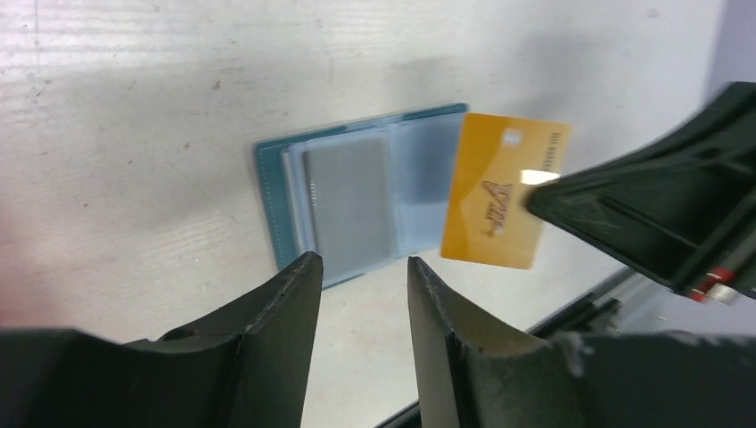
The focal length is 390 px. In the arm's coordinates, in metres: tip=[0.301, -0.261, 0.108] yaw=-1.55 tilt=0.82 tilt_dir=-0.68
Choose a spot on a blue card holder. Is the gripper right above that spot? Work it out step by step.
Blue card holder: at (418, 135)
Where the gripper would land: (275, 208)
Offset right in the picture ≈ 0.108 m
Offset up in the picture ≈ 0.037 m
Picture right, in the arm's axes = (cos(yaw), sin(yaw)) = (cos(-1.55), sin(-1.55)) = (0.021, -1.000)
Picture up, in the arm's axes = (-sin(yaw), cos(yaw)) = (1.000, 0.021)
Move = offset right · picture right + offset up · picture up = 0.108 · (0.021, -1.000) + 0.037 · (1.000, 0.021) = (0.039, -0.107) m
New position = tip + move = (0.301, -0.261) + (0.039, -0.107) = (0.340, -0.368) m
Distance to move = √(0.039² + (-0.107)²) = 0.114 m
Lined up (within 0.02 m)? 0.114 ≥ 0.02, so no
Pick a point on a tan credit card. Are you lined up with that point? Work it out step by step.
Tan credit card: at (510, 153)
Where the gripper would land: (275, 208)
Offset right in the picture ≈ 0.098 m
Offset up in the picture ≈ 0.034 m
Picture right, in the arm's axes = (cos(yaw), sin(yaw)) = (cos(-1.55), sin(-1.55)) = (0.021, -1.000)
Picture up, in the arm's axes = (-sin(yaw), cos(yaw)) = (1.000, 0.021)
Move = offset right · picture right + offset up · picture up = 0.098 · (0.021, -1.000) + 0.034 · (1.000, 0.021) = (0.036, -0.097) m
New position = tip + move = (0.301, -0.261) + (0.036, -0.097) = (0.337, -0.358) m
Distance to move = √(0.036² + (-0.097)²) = 0.103 m
Lined up (within 0.02 m)? 0.103 ≥ 0.02, so no
